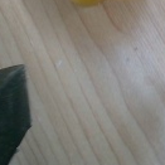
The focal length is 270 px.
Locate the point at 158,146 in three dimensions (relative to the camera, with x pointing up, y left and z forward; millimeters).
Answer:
(-37, -43, 154)

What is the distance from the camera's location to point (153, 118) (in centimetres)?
15.5

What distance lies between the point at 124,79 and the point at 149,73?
0.015 m

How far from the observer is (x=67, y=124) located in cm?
15.6

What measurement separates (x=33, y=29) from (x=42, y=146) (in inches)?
2.56

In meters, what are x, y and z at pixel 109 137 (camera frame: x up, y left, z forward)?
(-0.031, -0.015, 0.155)

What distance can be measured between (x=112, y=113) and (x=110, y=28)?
0.162 ft

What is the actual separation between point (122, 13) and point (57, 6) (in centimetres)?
3.8

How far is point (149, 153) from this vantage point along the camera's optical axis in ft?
0.505

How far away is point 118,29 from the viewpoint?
0.158 meters

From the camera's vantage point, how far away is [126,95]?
0.156 metres

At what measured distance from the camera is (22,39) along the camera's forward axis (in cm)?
16.0

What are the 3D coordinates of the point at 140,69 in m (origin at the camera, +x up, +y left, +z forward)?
(0.007, -0.034, 0.156)

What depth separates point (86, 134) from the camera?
15.6cm

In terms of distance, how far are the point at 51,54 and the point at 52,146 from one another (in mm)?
50

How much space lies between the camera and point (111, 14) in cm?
15.9

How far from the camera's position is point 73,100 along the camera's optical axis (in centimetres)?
15.7
